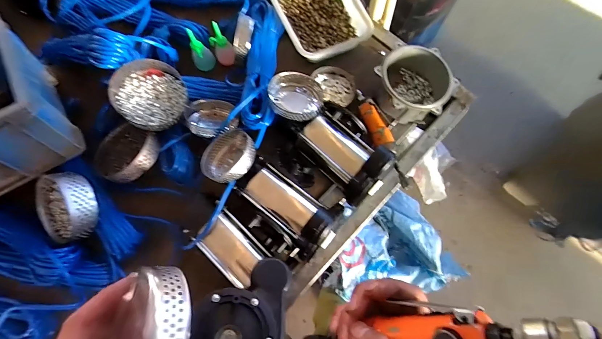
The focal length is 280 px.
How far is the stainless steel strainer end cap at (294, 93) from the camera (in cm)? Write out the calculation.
Edge pixels: (267, 95), (323, 95)
Actual size ≈ 11.1 cm
Apparent size = 323 − 267 = 56 px
Distance from the camera = focal length × actual size ÷ apparent size = 280 × 11.1 ÷ 56 = 55.5 cm
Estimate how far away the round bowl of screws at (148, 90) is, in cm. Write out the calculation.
Edge pixels: (107, 94), (187, 94)
Actual size ≈ 16.2 cm
Apparent size = 187 − 107 = 80 px
Distance from the camera = focal length × actual size ÷ apparent size = 280 × 16.2 ÷ 80 = 56.7 cm
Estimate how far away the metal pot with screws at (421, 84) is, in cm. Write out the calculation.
Edge pixels: (381, 84), (458, 84)
Actual size ≈ 16.8 cm
Apparent size = 458 − 381 = 77 px
Distance from the camera = focal length × actual size ÷ apparent size = 280 × 16.8 ÷ 77 = 61.1 cm
